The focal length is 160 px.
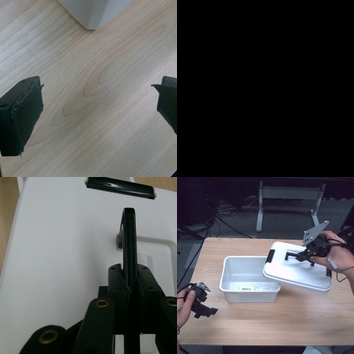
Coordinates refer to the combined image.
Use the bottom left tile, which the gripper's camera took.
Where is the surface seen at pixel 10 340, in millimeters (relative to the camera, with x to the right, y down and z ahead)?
(-45, 44, 103)

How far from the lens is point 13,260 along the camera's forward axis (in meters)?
0.12

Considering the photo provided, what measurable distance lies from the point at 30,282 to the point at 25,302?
0.55 inches

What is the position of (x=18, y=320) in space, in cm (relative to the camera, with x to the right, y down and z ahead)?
(-4.2, 3.4, 10.6)

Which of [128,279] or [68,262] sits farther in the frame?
[68,262]

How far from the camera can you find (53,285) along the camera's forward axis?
118 millimetres

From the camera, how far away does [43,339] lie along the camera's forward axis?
0.181ft

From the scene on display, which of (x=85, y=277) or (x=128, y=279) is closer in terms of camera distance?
(x=128, y=279)

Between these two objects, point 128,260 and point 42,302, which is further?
point 42,302

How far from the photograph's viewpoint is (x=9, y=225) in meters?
0.37

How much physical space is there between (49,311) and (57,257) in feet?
0.13

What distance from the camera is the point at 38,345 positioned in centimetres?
5.2

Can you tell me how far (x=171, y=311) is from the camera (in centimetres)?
5.7

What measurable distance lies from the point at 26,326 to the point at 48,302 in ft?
0.06

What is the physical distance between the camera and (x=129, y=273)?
0.272 feet

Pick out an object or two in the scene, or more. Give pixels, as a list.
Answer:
- black latch (119, 186)

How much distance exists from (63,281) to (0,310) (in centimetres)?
4.1

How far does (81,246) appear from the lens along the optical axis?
0.450ft
